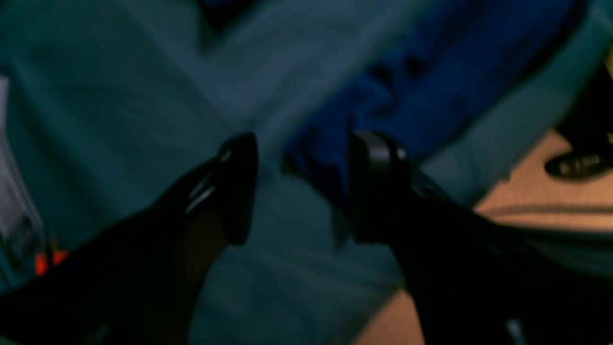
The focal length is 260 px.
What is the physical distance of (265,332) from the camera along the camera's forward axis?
223 mm

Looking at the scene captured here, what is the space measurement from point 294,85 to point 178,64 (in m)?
0.119

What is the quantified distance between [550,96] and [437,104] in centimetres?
9.2

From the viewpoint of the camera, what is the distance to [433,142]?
0.725ft

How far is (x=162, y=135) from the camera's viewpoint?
9.88 inches

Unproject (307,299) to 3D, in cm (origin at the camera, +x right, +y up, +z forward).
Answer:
(-0.3, -10.6, 22.1)

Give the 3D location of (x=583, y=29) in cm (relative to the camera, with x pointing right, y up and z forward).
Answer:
(23.0, 12.3, 21.4)

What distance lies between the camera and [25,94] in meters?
0.273

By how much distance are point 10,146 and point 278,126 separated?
0.955 feet

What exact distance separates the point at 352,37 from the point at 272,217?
179 mm

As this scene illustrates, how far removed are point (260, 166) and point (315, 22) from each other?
0.144 meters

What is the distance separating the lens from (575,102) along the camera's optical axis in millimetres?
212

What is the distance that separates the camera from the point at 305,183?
0.230 m

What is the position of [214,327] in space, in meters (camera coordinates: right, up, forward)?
(-0.086, -0.135, 0.230)

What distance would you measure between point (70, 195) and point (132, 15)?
195mm

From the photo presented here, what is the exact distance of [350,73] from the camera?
0.234 meters

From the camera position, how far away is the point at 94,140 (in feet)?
0.850

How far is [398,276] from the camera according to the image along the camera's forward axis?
0.214 m
